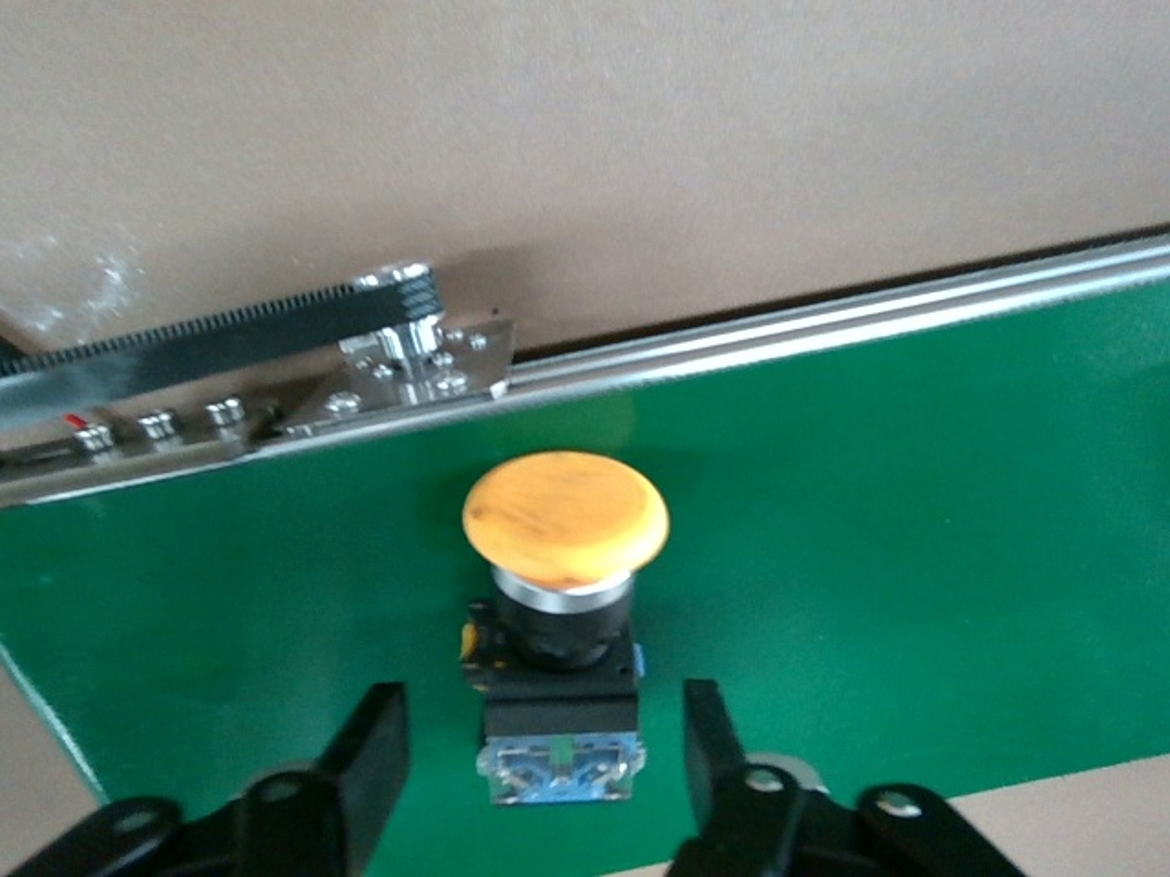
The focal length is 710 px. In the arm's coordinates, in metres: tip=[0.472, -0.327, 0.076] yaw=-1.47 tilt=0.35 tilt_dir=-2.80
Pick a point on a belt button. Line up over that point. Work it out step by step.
Belt button: at (563, 602)
Where the gripper would land: (546, 714)
Gap right in the picture ≈ 0.005 m
Gap up in the picture ≈ 0.038 m
Picture right, in the arm's axes = (cos(yaw), sin(yaw)) = (cos(-1.47), sin(-1.47)) = (0.101, -0.995)
Picture up, in the arm's axes = (-sin(yaw), cos(yaw)) = (0.995, 0.101)
Move = gap right × picture right + gap up × picture up = 0.005 × (0.101, -0.995) + 0.038 × (0.995, 0.101) = (0.038, -0.001) m
Target = tip + move = (0.472, -0.327) + (0.038, -0.001) = (0.510, -0.328) m
Distance to move = √(0.038² + (-0.001)²) = 0.038 m
Lined up to begin with (within 0.02 m)? 0.038 ≥ 0.02, so no
